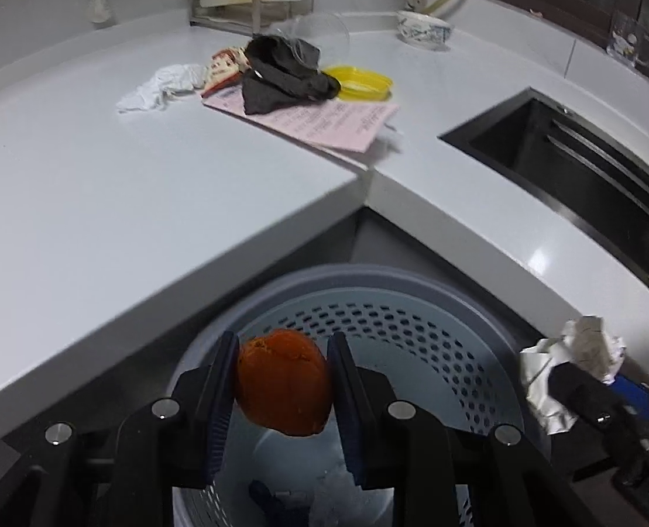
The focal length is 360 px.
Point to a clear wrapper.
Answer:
(330, 503)

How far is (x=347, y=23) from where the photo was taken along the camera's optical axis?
567 millimetres

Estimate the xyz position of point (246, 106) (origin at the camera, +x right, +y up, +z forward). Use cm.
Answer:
(-6.4, 13.2, 27.5)

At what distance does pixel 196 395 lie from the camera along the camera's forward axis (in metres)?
0.08

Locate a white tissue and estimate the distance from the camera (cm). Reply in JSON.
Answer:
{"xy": [160, 88], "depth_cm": 29.5}

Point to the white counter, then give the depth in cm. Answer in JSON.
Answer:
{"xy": [49, 221], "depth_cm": 18.4}

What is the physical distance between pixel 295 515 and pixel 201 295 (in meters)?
0.31

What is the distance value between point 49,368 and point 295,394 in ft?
0.43

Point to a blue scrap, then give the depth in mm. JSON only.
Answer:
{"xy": [277, 508], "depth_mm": 339}

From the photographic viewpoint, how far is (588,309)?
19.1 centimetres

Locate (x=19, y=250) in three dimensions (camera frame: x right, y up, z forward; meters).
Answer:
(-0.191, 0.007, 0.165)

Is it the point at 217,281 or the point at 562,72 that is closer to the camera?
the point at 217,281

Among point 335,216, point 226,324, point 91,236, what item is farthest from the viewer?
point 335,216

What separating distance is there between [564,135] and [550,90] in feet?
0.43

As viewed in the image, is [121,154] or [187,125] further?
[187,125]

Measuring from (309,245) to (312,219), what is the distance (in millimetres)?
41

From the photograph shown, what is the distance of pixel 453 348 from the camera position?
29.2 centimetres

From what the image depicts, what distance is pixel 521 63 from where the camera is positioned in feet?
1.88

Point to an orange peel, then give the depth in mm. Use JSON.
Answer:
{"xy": [283, 389], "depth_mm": 95}

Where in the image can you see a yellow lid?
(360,84)

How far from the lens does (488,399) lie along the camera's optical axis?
0.27 m

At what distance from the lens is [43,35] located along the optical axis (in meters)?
0.38

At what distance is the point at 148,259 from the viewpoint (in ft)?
0.58
